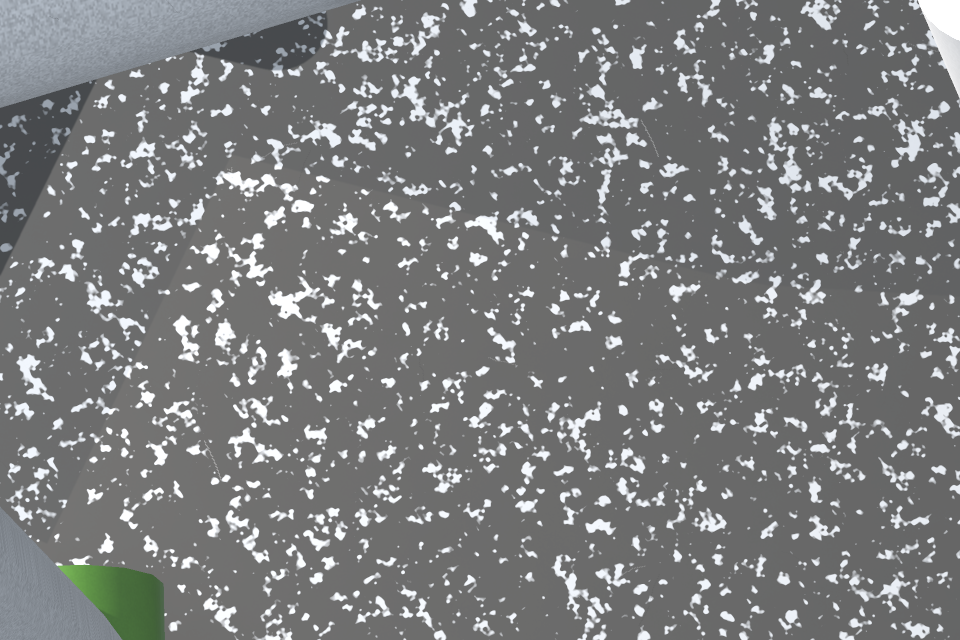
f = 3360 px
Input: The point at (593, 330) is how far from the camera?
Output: Its depth is about 123 centimetres.
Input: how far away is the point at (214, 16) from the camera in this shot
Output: It's about 64 centimetres away.
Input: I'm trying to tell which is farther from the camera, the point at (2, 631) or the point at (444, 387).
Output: I'd go with the point at (444, 387).
